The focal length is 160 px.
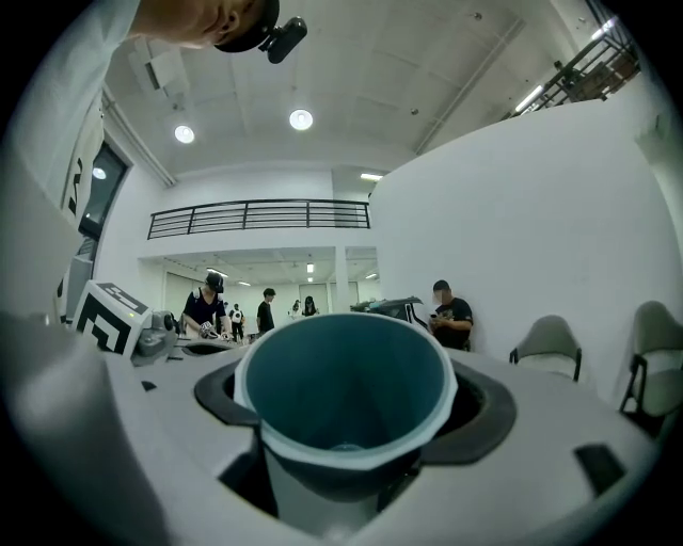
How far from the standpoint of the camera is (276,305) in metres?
6.37

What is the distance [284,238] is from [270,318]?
170.8 centimetres

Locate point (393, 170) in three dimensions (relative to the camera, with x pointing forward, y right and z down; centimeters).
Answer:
(450.5, 148.3, -310.9)

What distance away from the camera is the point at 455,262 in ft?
5.30

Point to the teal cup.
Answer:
[344, 394]

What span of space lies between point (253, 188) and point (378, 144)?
4.19 meters

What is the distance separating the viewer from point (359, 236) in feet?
12.23

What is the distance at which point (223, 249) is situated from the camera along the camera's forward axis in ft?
9.88

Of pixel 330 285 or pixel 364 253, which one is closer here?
pixel 364 253

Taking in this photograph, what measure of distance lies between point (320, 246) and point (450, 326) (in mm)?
2843

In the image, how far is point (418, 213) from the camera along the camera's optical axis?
7.176ft

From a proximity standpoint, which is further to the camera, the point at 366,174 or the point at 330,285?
the point at 330,285

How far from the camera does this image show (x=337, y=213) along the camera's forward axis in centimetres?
392.8

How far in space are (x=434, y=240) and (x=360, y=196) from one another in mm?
4621

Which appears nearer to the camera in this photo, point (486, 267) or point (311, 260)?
point (486, 267)

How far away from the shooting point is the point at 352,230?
12.232 ft

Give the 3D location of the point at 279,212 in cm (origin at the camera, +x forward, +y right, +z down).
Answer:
(361.0, -161.0, -135.6)

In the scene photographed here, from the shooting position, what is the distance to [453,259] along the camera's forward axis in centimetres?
164.2
